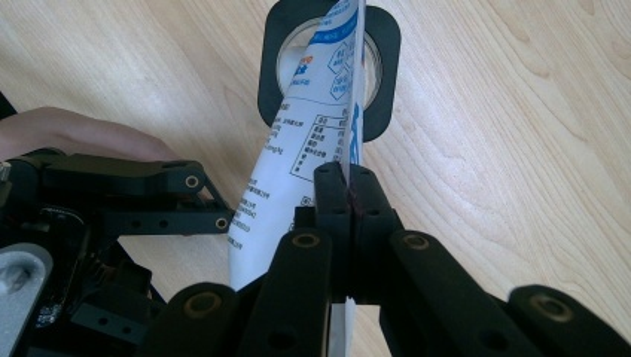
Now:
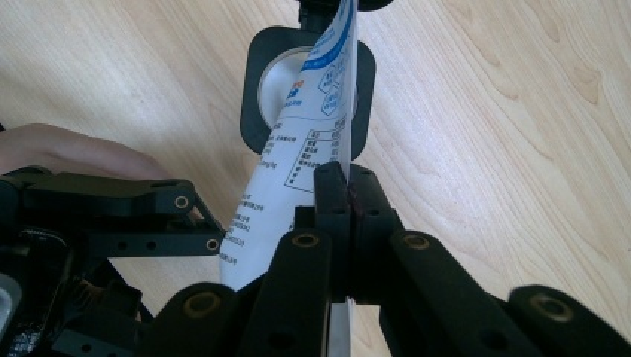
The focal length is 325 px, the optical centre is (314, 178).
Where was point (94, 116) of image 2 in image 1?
[107, 102]
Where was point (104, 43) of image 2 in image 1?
[117, 26]
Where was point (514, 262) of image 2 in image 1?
[545, 251]
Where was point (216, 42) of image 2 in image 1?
[230, 23]
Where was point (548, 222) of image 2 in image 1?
[582, 208]
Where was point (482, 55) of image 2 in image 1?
[510, 31]
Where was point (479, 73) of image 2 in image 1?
[507, 50]
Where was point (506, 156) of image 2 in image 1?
[536, 139]
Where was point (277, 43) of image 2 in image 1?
[296, 13]
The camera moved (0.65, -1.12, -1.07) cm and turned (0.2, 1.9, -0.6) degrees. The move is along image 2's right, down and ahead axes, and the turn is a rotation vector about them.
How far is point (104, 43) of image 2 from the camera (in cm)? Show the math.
Same point in image 1: (117, 26)
Lens distortion: small
With the camera's turn undone = (117, 26) rotated by (-0.2, -1.9, 0.6) degrees = (104, 22)
Disparity in y = 22 − 43 = -21 px
Pixels from centre = 22 − 178 = -156 px
Depth = (focal length × move down − pixels from centre × move ahead) ÷ disparity = (325 × (-1.12) − (-156) × (-1.07)) ÷ (-21) = (-364 − 166.92) ÷ (-21) = -530.92 ÷ (-21) = 25.3 cm
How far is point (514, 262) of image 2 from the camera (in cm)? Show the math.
Same point in image 1: (545, 251)
Lens distortion: small
With the camera's turn undone = (545, 251) rotated by (-0.2, -1.9, 0.6) degrees = (529, 253)
Disparity in x = 529 − 514 = 15 px
Pixels from centre = 529 − 314 = 215 px
Depth = (focal length × move right − pixels from centre × move ahead) ÷ disparity = (325 × 0.65 − 215 × (-1.07)) ÷ 15 = (211.25 − (-230.05)) ÷ 15 = 441.3 ÷ 15 = 29.4 cm
